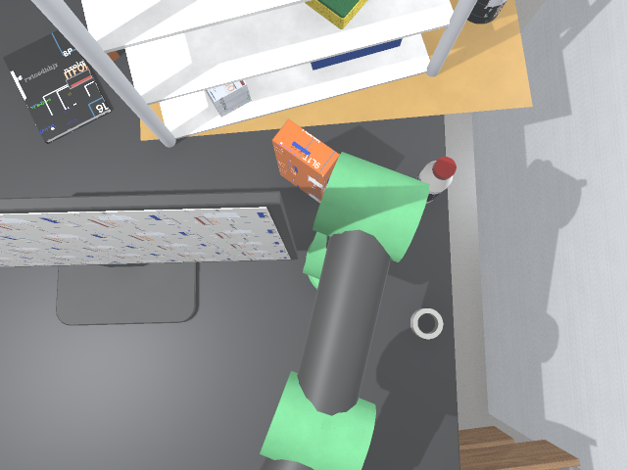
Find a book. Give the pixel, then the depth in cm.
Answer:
(56, 86), 80.6 cm

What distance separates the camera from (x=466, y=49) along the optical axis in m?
0.828

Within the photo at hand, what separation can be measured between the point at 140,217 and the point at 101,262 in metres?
0.321

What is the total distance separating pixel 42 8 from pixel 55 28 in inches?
18.96

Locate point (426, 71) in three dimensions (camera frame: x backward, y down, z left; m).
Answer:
(-0.819, -0.279, -0.194)

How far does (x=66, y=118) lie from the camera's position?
0.797 metres

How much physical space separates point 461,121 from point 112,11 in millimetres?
1437

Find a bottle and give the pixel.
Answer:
(438,175)

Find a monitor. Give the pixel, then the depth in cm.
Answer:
(139,241), 42.0 cm

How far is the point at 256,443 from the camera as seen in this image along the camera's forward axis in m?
0.732

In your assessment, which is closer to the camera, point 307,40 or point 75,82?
point 307,40

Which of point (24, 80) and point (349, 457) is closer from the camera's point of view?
point (349, 457)

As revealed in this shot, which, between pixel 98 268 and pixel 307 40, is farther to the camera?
pixel 98 268

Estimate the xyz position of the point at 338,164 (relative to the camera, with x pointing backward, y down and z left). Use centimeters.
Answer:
(-46.4, -6.8, -2.4)

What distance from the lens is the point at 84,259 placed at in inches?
21.92

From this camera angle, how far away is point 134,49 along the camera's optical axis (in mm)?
674

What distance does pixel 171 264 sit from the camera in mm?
763

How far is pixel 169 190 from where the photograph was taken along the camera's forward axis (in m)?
0.791

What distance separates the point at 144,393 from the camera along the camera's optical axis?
0.743 m

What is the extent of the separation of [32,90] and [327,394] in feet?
2.347
